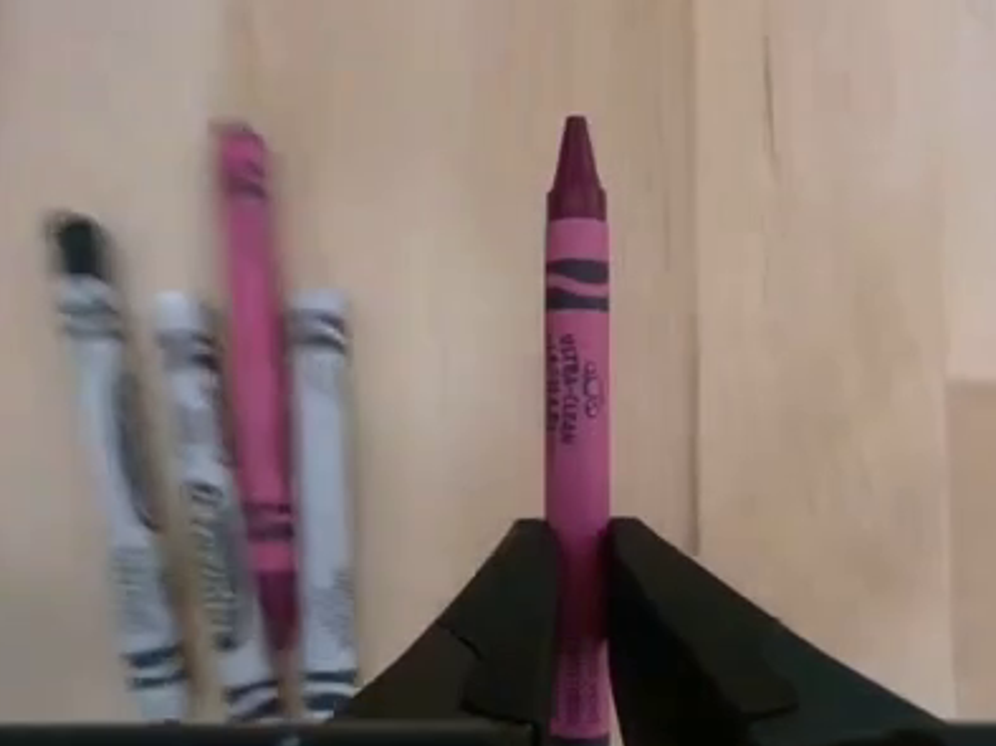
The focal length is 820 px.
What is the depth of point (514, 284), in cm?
15.0
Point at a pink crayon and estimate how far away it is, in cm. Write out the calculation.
Position in the image: (243, 152)
Endpoints: (238, 124), (277, 648)
Size in pixels = √((277 - 238)² + (648 - 124)²) = 525 px
Real size ≈ 9.2 cm
Distance = focal length × real size / size in pixels = 820 × 9.2 / 525 = 14.4 cm
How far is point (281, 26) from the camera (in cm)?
15.5
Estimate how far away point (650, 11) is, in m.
0.16
